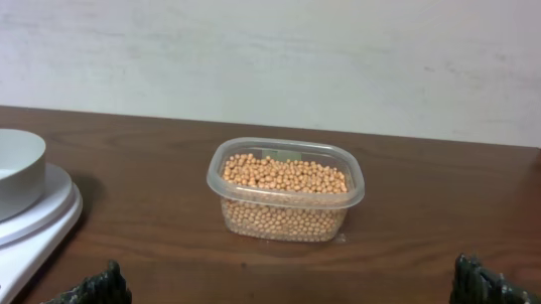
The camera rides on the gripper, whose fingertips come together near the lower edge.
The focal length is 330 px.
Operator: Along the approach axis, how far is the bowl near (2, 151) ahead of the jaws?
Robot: ~24.2 centimeters
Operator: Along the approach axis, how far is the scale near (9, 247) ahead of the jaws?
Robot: ~16.0 centimeters
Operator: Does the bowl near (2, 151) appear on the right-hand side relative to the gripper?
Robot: No
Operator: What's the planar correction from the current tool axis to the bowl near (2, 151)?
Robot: 29.1 centimeters to the left; 4.1 centimeters down
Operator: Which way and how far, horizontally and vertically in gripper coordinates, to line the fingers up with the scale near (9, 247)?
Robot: 24.1 centimeters to the left; 10.1 centimeters down
